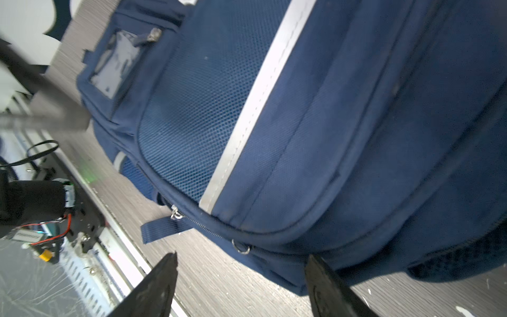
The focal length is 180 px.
Input: Quick one: in the hand's frame, is the bag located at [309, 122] up or down from the tool line, and how far?
a. 6 cm down
b. 6 cm up
Output: b
Input: Going 6 cm along the direction the fingers point: short of the bag still?
a. No
b. Yes
Output: a
Input: Should the TCP slide left or right to align with the bag?
a. right
b. left
Output: a
